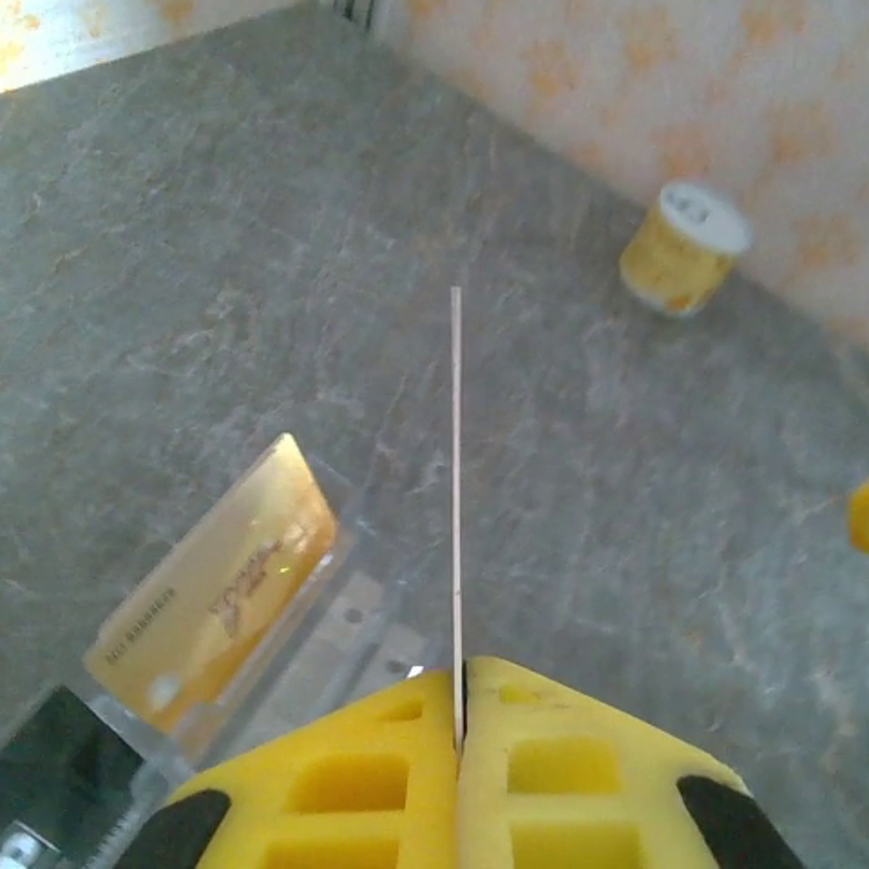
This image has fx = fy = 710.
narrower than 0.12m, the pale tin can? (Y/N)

Y

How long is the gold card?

0.088m

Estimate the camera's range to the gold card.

0.203m

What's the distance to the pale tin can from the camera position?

0.486m

